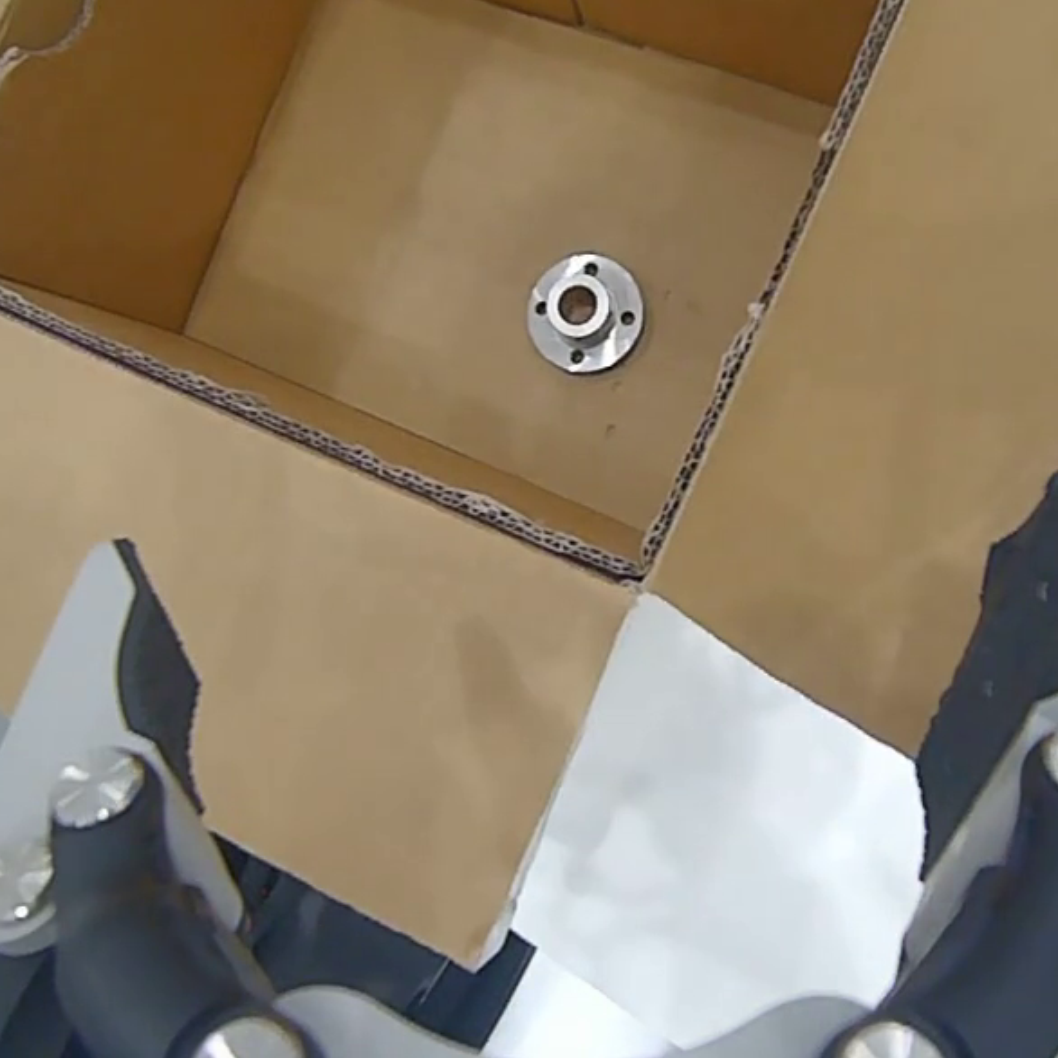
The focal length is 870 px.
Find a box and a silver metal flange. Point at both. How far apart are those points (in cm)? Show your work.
Box: pixel (222, 33), depth ≈ 40.2 cm
Silver metal flange: pixel (584, 318), depth ≈ 41.9 cm
Gap across the image ≈ 21.6 cm
Depth gap = 41.9 - 40.2 = 1.7 cm
Total distance = sqrt(gap across the image^2 + depth gap^2) = sqrt(21.6^2 + 1.7^2) = 21.7 cm
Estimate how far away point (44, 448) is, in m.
0.289
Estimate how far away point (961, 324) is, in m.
0.188
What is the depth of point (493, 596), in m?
0.262
